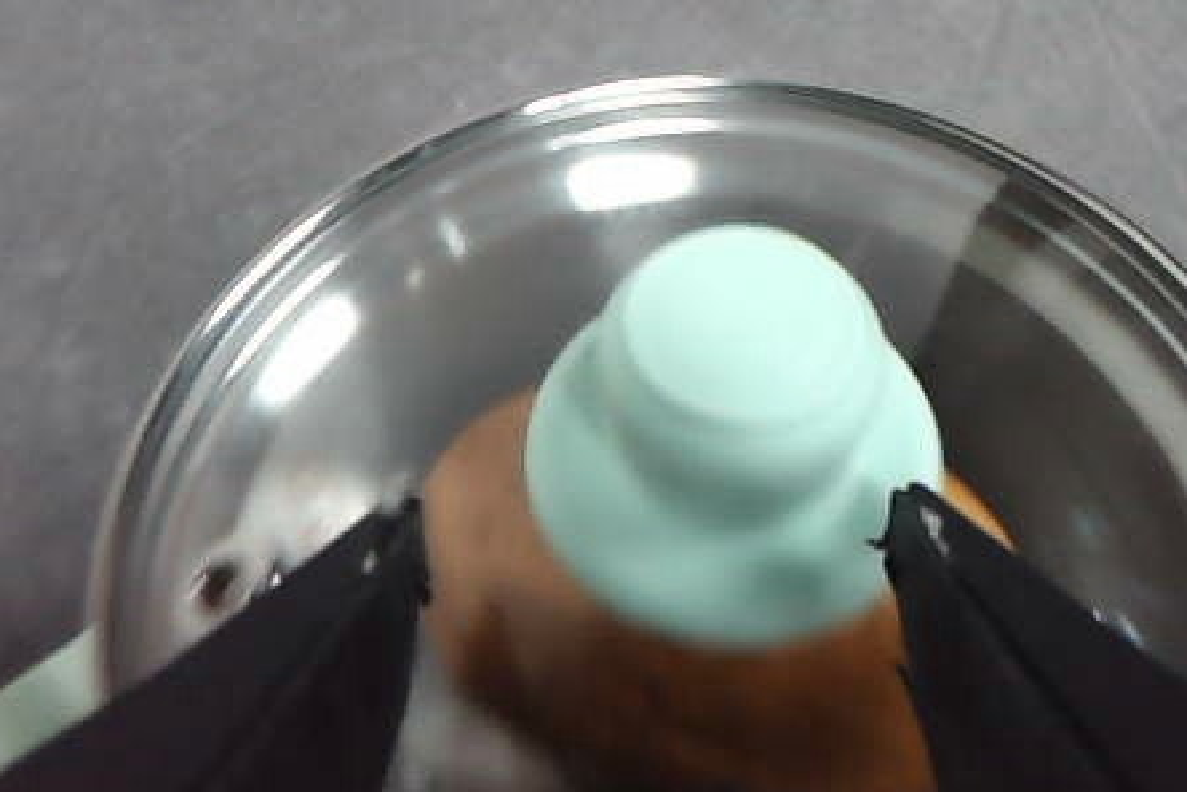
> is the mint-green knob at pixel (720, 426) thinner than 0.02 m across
No.
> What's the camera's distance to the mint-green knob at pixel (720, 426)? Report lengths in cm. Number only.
12.3
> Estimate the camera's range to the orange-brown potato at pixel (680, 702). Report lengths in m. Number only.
0.145
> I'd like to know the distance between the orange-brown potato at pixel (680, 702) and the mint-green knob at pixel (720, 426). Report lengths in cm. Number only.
4.2
